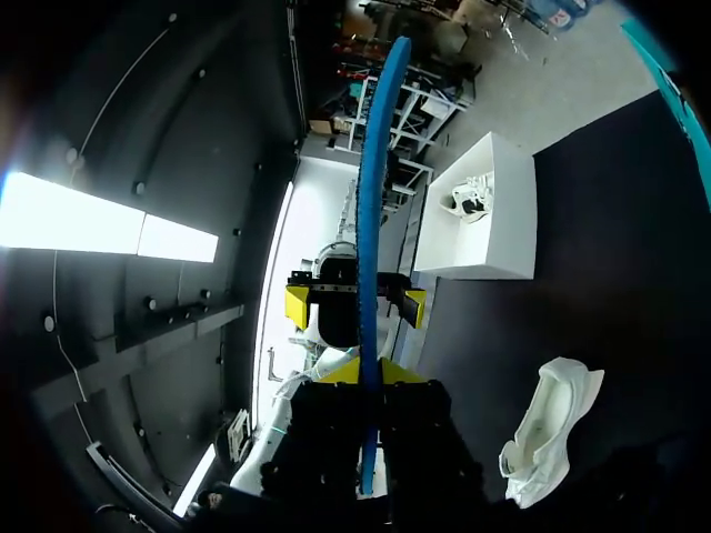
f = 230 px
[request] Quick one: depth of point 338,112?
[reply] 311.0 cm or so.
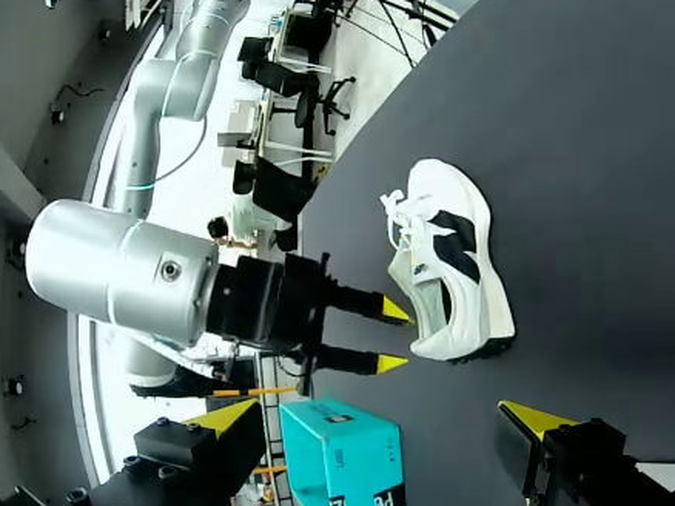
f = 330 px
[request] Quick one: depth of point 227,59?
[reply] 397.1 cm or so.
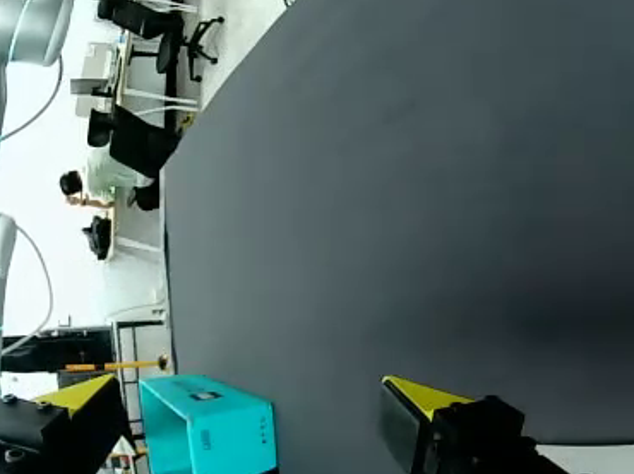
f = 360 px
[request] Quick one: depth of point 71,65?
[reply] 297.8 cm or so.
